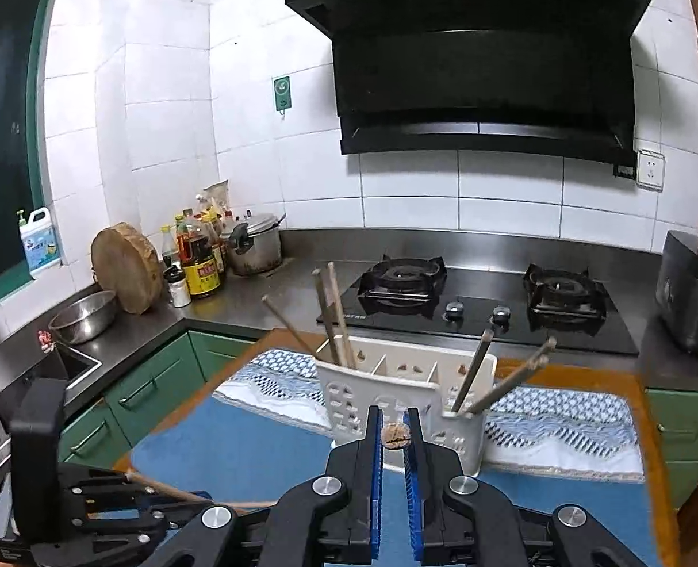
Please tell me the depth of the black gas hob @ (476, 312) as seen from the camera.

31.8 in

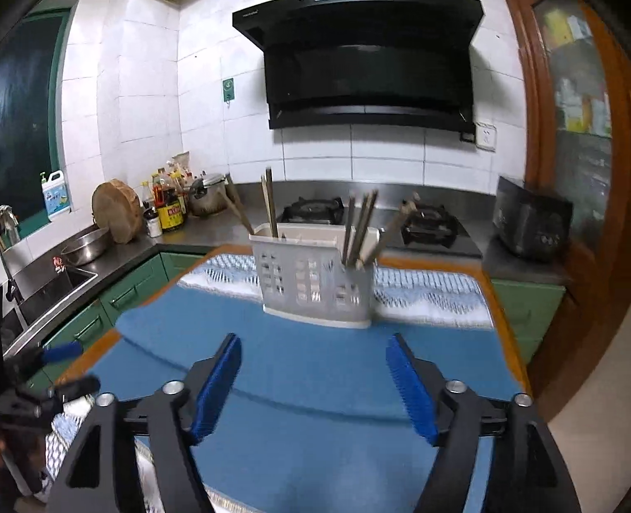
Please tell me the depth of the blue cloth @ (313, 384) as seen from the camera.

11.7 in

